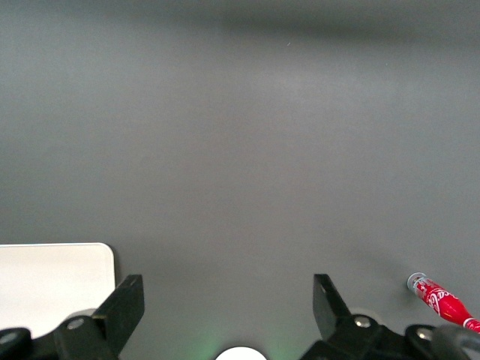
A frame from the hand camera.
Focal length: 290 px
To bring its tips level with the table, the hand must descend 50.2cm.
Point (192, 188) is 0.0cm above the table.
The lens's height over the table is 65.0cm.
